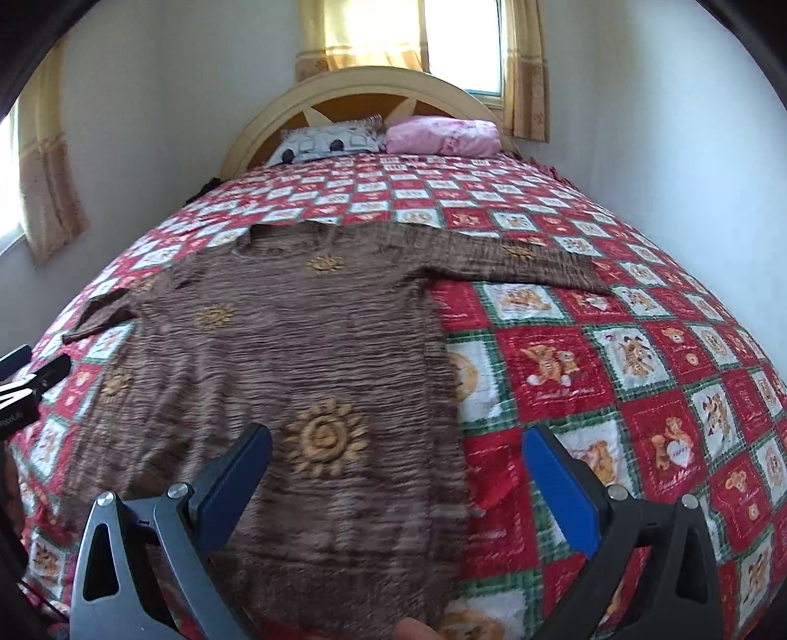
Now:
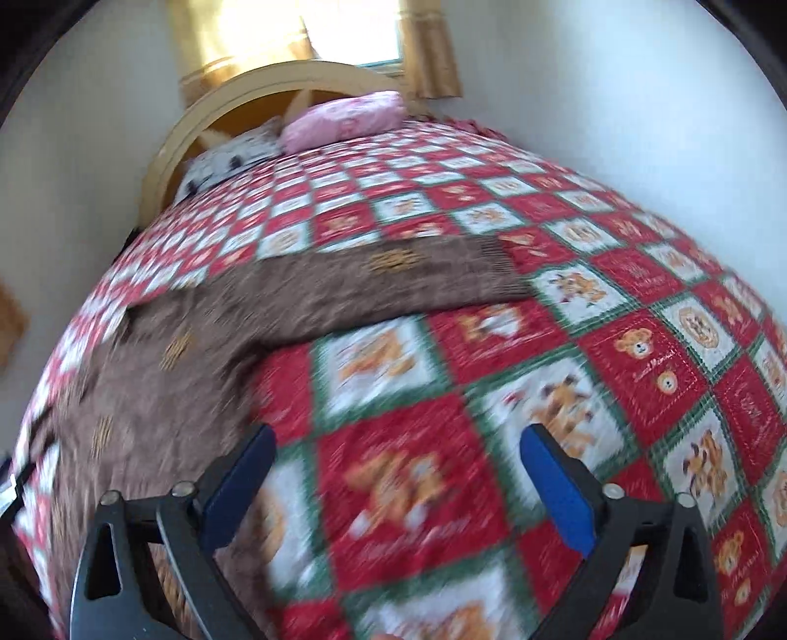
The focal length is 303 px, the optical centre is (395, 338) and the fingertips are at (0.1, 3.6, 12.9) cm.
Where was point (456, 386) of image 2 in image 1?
[577, 323]
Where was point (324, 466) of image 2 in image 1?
[504, 345]
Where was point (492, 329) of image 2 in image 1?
[592, 303]
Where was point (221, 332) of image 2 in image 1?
[381, 260]
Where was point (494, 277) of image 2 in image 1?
[589, 279]
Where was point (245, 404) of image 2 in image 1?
[429, 304]
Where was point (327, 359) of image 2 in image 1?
[489, 292]
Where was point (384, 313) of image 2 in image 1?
[524, 278]
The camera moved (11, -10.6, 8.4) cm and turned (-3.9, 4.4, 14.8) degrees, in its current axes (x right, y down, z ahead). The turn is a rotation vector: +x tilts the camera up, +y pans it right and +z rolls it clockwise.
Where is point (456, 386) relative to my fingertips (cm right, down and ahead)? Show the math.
Match in image 1: (577, 323)
Lens distortion: too large to triangulate
Depth by eye ≈ 18.7 cm
Right of the camera = (x - centre x) · depth / focal length = (456 - 395) · 18.7 / 303 = 3.8 cm
Down from the camera = (y - centre y) · depth / focal length = (386 - 338) · 18.7 / 303 = 3.0 cm
From the fingertips = (right, down, depth) - fingertips = (3.8, 3.0, 18.7) - (0.1, 3.6, 12.9) = (3.7, -0.6, 5.8) cm
Would closing now pinch that exact spot? no
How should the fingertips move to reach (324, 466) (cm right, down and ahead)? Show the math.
Match in image 1: (504, 345)
Lens distortion: too large to triangulate
Depth by eye ≈ 16.3 cm
Right of the camera ≈ -4.2 cm
Down from the camera ≈ 7.5 cm
From the fingertips = (right, down, depth) - fingertips = (-4.2, 7.5, 16.3) - (0.1, 3.6, 12.9) = (-4.3, 3.9, 3.4) cm
Would closing now pinch that exact spot? no
